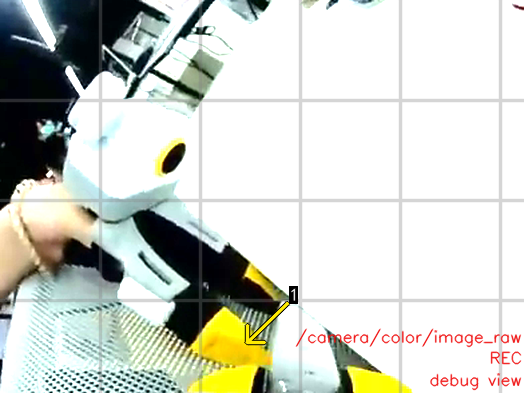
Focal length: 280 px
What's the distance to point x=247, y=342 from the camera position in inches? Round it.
6 inches
